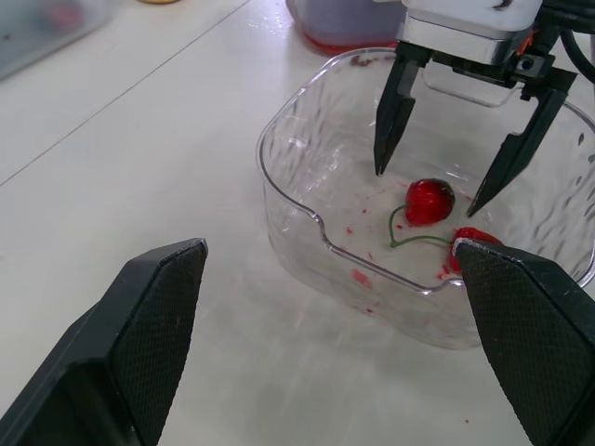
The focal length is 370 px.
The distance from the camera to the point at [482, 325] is 8.8 centimeters.
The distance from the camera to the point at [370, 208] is 23.9 centimeters.
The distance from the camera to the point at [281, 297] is 20.1 centimeters.
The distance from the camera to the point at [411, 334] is 18.9 centimeters.
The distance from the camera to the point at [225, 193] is 24.3 centimeters.
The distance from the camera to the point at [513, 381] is 7.4 centimeters.
